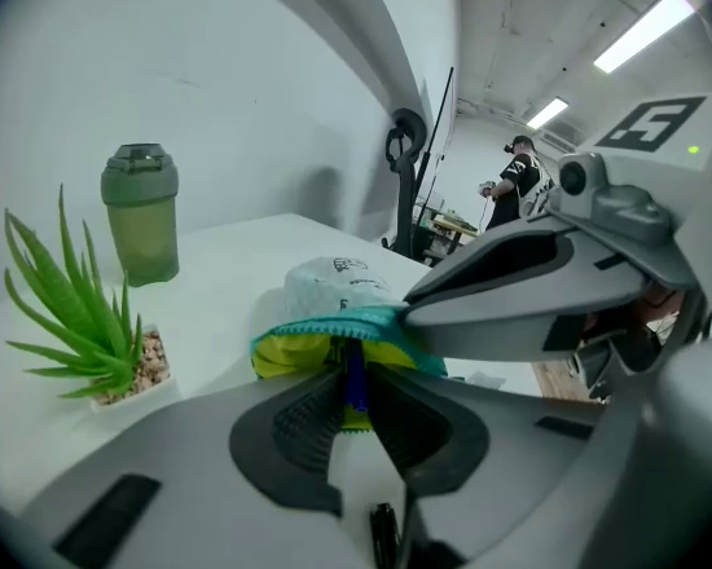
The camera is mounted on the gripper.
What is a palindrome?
A palindrome is a word or phrase that reads the same forwards and backwards.

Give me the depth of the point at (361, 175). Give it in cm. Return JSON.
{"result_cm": 98.3}

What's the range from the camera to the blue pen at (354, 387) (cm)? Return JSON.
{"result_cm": 10.0}

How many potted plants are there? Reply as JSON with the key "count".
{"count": 1}

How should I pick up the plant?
Gently, by its pot

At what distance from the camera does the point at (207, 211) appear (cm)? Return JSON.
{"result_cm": 36.4}

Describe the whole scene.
Gray robotic grippers reach over a white table, holding a blue object at an open teal pouch with a yellow lining. A spiky green plant in a white pot and a green shaker bottle stand to the left. In the background, a person in a dark cap stands in a bright room with ceiling lights.

